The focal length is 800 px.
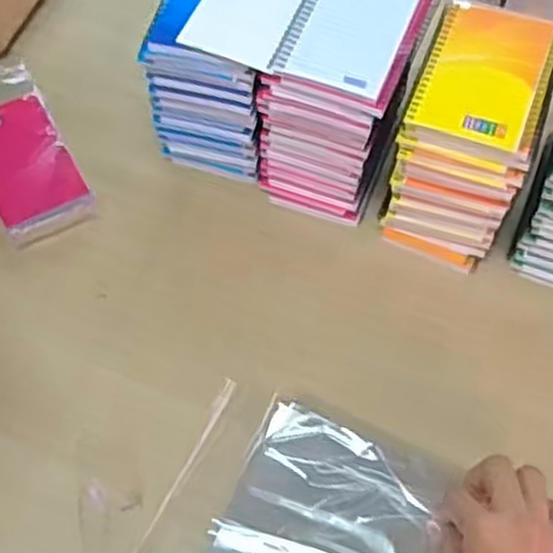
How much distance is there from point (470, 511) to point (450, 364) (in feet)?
0.566

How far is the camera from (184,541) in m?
0.586

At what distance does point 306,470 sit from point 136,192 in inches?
11.94

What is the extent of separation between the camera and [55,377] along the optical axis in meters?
0.647

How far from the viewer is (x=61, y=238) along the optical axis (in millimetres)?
724

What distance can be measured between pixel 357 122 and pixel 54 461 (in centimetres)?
36.1

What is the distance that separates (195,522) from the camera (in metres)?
0.594

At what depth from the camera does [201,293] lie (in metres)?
0.678

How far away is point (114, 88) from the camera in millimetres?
898

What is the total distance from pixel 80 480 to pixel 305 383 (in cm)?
19.6

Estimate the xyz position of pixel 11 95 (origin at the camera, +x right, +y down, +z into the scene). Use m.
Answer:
(-0.271, -0.186, 0.809)

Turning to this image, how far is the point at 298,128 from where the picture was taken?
684 mm

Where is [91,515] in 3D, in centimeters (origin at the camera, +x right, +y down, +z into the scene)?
(-14.1, 18.3, 59.7)

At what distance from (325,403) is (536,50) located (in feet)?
1.060

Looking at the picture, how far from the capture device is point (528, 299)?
0.709m

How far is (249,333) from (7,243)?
0.811ft

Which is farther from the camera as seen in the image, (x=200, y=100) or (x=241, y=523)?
(x=200, y=100)

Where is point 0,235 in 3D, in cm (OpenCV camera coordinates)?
(-25.8, -3.8, 73.3)

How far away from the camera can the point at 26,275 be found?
708 millimetres

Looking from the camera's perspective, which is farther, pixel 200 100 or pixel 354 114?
pixel 200 100

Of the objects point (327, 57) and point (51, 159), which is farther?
point (51, 159)
